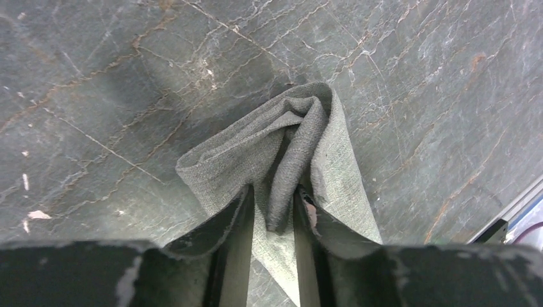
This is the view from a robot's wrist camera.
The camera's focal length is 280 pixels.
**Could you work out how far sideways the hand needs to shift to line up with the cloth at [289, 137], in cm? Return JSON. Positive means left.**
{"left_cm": -0.9}

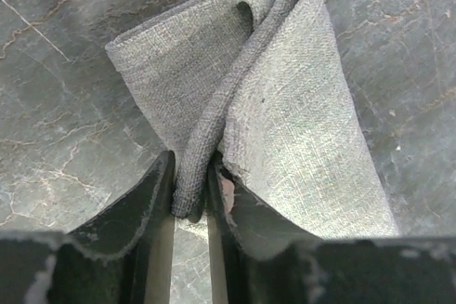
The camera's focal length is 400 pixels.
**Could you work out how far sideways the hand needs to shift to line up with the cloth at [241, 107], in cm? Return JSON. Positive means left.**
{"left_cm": -1.8}

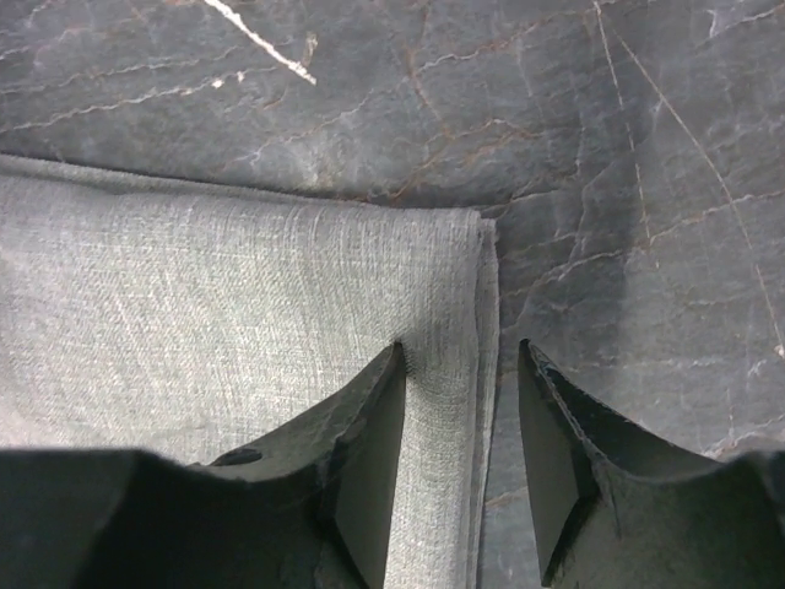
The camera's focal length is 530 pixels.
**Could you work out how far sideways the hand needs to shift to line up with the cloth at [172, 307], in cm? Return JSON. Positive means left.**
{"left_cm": 9.0}

